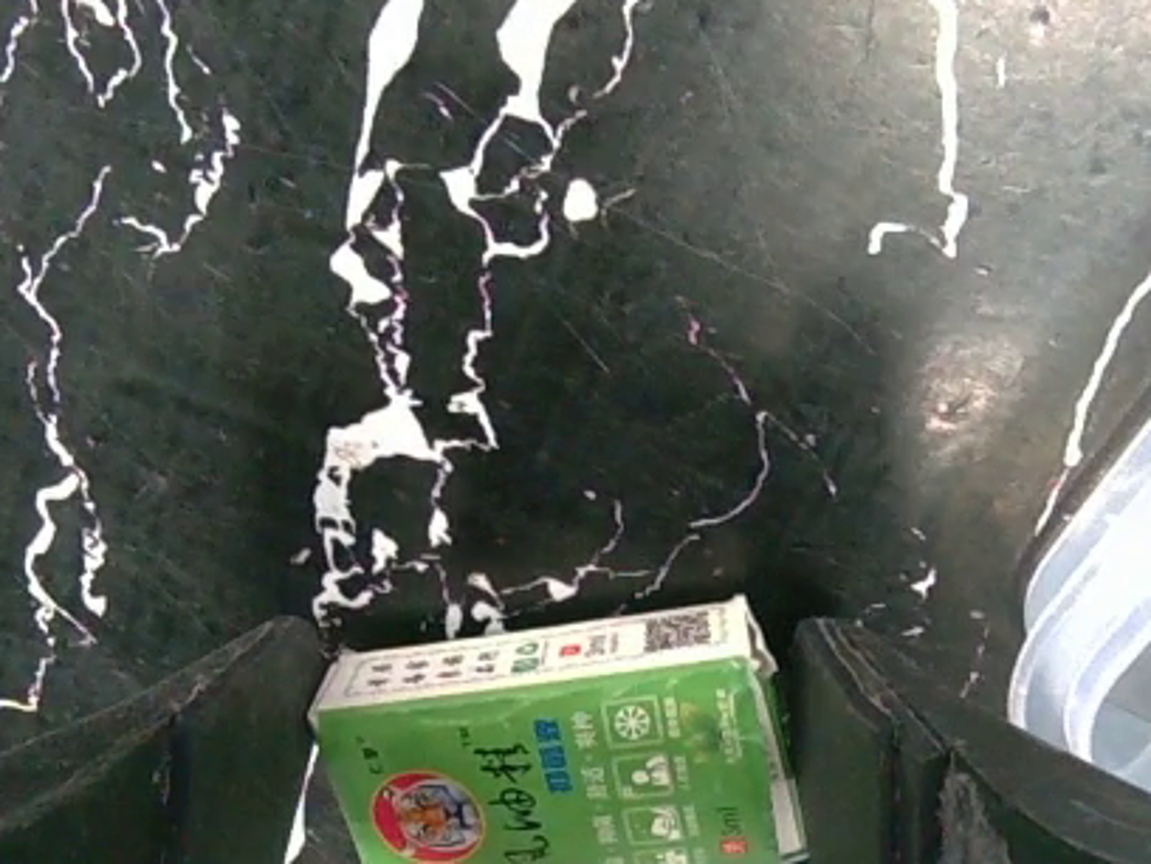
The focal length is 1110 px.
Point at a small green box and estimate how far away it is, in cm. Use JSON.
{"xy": [605, 755], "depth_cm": 13.7}
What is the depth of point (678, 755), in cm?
13.6
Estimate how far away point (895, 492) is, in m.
0.14
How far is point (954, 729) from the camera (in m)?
0.10
